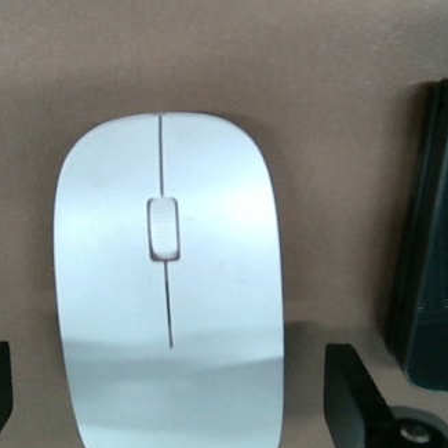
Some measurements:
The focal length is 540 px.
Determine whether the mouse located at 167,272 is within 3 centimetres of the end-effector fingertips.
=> no
